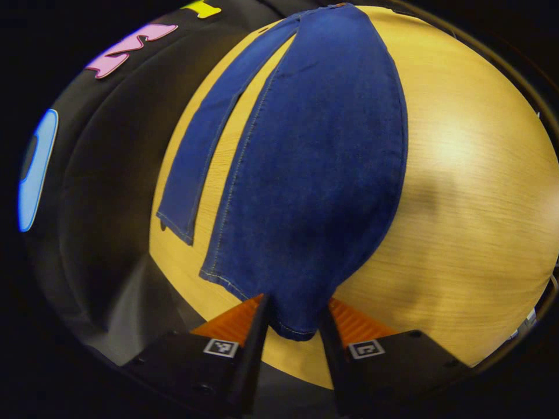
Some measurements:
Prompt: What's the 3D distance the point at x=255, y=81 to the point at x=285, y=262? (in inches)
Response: The distance from the point at x=255, y=81 to the point at x=285, y=262 is 12.2 inches.

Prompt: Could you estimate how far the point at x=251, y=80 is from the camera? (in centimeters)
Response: Seen from the camera, the point at x=251, y=80 lies at a depth of 24.7 centimeters.

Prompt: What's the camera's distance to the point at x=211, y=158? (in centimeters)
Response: The point at x=211, y=158 is at a depth of 26.3 centimeters.

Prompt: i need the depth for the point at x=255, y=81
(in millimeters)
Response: From the lens, the point at x=255, y=81 is about 240 millimeters away.

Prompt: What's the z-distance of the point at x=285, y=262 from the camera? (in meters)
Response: The range from the camera to the point at x=285, y=262 is 0.153 meters.

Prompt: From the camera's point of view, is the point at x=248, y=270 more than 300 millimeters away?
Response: No.

